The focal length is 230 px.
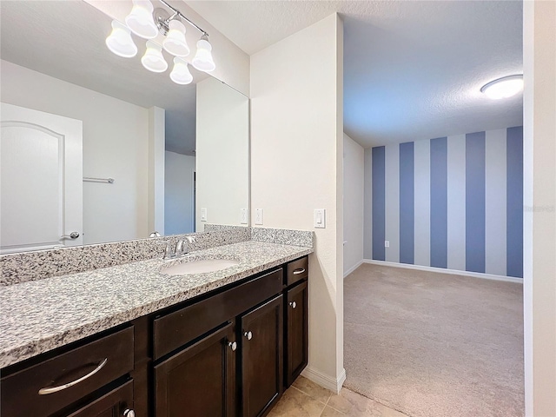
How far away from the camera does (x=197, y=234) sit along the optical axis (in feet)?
5.22

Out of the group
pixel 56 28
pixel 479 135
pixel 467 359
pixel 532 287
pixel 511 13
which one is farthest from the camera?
pixel 479 135

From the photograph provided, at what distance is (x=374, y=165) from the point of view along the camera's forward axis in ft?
15.7

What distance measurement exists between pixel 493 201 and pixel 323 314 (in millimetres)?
3962

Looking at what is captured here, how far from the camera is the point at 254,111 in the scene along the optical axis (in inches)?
74.7

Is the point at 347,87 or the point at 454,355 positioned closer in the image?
the point at 454,355

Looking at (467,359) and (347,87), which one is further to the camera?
(347,87)

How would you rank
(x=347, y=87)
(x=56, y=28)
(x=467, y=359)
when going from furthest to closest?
(x=347, y=87) > (x=467, y=359) > (x=56, y=28)

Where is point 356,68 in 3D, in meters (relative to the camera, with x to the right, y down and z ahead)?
(0.70, -1.24, 2.06)

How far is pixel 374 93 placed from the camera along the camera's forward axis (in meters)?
2.50

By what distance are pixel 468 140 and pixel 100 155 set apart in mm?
5006

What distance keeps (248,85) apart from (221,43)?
35 cm

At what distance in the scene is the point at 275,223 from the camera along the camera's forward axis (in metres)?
1.78

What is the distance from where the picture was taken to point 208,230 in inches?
67.0

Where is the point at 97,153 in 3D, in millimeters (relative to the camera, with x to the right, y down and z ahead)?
(-903, -276, 1169)

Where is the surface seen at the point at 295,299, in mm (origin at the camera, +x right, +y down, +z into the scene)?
(112, 569, 1463)

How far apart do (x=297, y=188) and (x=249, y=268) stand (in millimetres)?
757

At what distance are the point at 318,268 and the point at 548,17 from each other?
1.48m

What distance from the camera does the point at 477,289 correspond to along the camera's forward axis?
3332mm

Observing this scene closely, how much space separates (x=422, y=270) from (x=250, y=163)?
4023 millimetres

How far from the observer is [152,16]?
1235mm

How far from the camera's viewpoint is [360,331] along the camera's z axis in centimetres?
222
